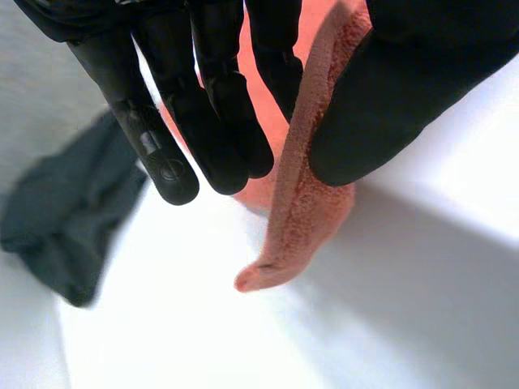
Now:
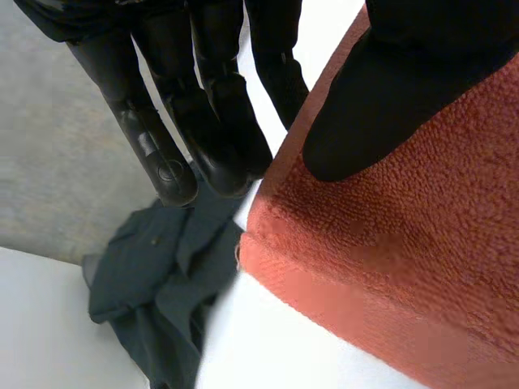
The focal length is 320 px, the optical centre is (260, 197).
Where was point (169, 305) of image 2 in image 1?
[78, 231]
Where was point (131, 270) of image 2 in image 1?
[42, 205]
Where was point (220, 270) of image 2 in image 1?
[124, 202]
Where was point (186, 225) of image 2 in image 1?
[96, 168]
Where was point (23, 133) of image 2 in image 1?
out of view
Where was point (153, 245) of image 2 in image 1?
[64, 185]
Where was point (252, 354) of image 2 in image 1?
[143, 257]
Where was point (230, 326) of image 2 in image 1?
[129, 241]
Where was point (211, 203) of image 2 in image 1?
[119, 151]
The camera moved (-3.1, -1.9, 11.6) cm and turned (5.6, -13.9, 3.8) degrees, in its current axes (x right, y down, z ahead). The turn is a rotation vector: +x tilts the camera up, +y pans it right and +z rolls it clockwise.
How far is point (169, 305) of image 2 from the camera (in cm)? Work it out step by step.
Same point in image 1: (78, 231)
Lens distortion: small
Without the rotation = (78, 231) rotated by (-5.6, 13.9, -3.8) degrees = (171, 267)
Parallax in y = 267 - 305 = -38 px
Pixels from centre = 267 - 197 = 70 px
Depth = (focal length × move down - pixels from centre × move ahead) / parallax = (320 × (-1.9) - 70 × 11.6) / (-38) = (-608 - 812) / (-38) = -1420 / (-38) = 37.4 cm
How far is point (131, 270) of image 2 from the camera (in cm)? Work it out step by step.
Same point in image 1: (42, 205)
Lens distortion: small
Without the rotation = (42, 205) rotated by (-5.6, 13.9, -3.8) degrees = (142, 244)
Parallax in y = 244 - 270 = -26 px
Pixels from centre = 244 - 197 = 47 px
Depth = (focal length × move down - pixels from centre × move ahead) / parallax = (320 × (-1.9) - 47 × 11.6) / (-26) = (-608 - 545.2) / (-26) = -1153.2 / (-26) = 44.4 cm
